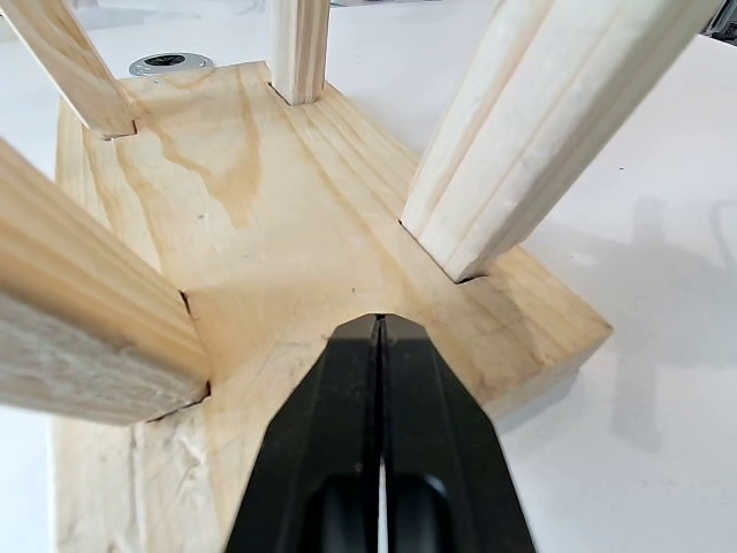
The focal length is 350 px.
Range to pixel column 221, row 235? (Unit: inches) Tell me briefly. From the lens, pixel column 221, row 235 is about 5.3 inches away.
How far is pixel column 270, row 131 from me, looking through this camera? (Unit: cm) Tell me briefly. The camera is separated from pixel column 270, row 131 by 19.1 centimeters.
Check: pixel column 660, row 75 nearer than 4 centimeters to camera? no
